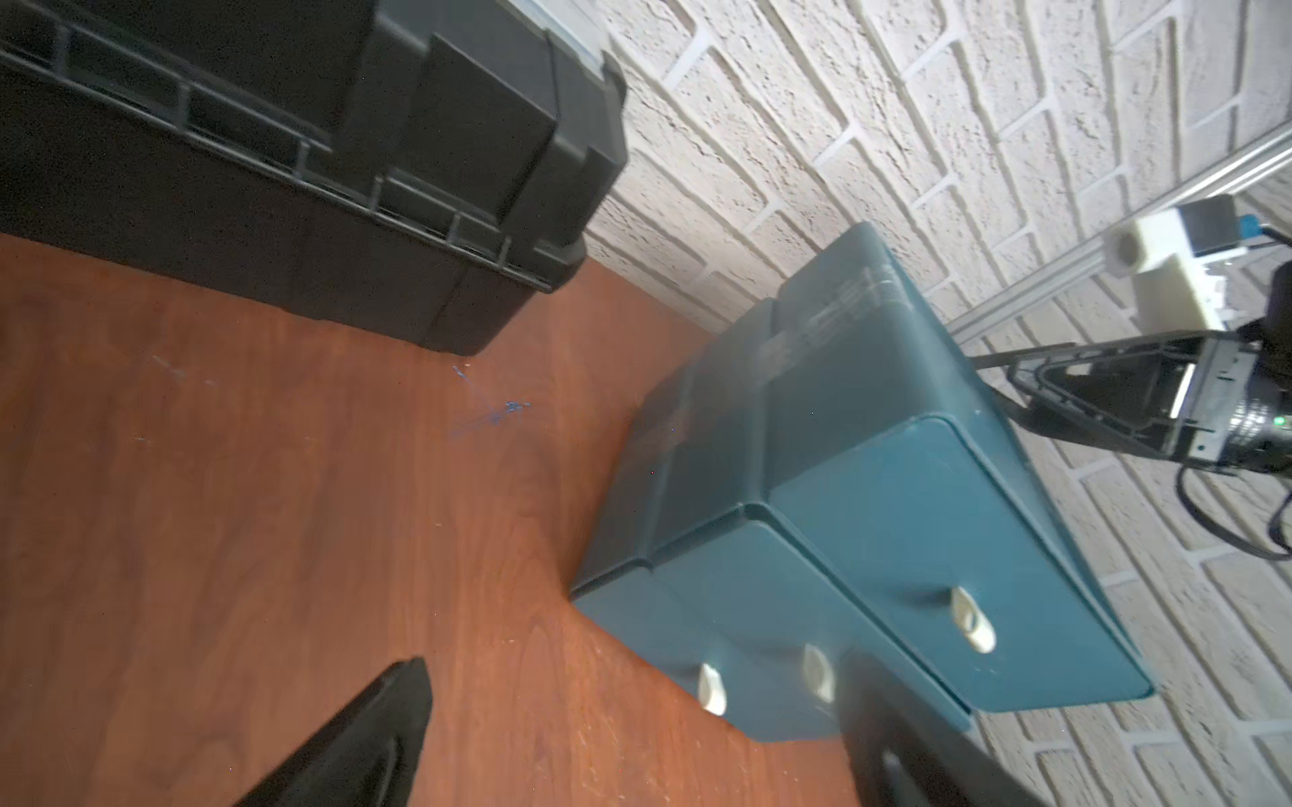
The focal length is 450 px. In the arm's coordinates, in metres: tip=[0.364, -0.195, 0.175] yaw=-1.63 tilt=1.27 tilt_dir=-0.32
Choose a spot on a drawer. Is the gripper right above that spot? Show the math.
Drawer: at (904, 514)
Where the gripper would land: (384, 747)
Gap right in the image ≈ 0.120 m
Gap up in the image ≈ 0.065 m
Image right, in the arm's axes = (cos(yaw), sin(yaw)) = (cos(-1.63), sin(-1.63)) = (-0.059, -0.998)
Image up, in the arm's axes = (-sin(yaw), cos(yaw)) = (0.998, -0.059)
Move = gap right · image right + gap up · image up = 0.120 · (-0.059, -0.998) + 0.065 · (0.998, -0.059) = (0.058, -0.124) m
Target = tip + move = (0.364, -0.195) + (0.058, -0.124) = (0.422, -0.319) m
Distance to move = √(0.058² + (-0.124)²) = 0.137 m
Lined up (within 0.02 m)? 0.137 ≥ 0.02, so no
